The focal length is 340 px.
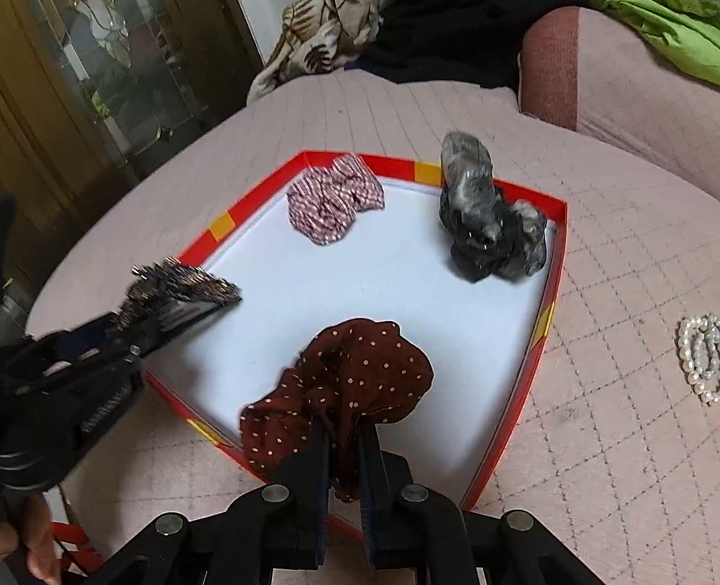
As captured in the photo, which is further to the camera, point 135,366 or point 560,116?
point 560,116

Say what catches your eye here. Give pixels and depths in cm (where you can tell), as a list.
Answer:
- pink quilted bedspread (623, 454)
- dark red polka-dot scrunchie (344, 376): 11.8 cm
- pearl bracelet (704, 356)

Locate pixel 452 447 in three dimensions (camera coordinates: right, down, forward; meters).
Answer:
(0.047, 0.076, 0.154)

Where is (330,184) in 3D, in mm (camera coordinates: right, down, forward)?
(-24, -92, 280)

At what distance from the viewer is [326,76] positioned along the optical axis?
2.090 feet

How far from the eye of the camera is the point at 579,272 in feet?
0.721

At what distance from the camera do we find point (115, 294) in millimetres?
305

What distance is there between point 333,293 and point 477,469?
0.472 ft

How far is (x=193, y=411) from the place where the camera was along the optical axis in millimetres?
184

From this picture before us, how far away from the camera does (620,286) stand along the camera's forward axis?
20.5 cm

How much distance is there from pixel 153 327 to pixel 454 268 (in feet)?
0.655

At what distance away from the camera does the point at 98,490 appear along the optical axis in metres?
0.161

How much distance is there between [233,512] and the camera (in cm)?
6.4

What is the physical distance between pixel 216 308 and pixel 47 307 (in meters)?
0.379

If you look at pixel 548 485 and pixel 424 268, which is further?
pixel 424 268

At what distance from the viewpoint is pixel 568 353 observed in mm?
181

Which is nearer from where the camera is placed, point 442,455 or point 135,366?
point 135,366

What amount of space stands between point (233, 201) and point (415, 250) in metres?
0.231
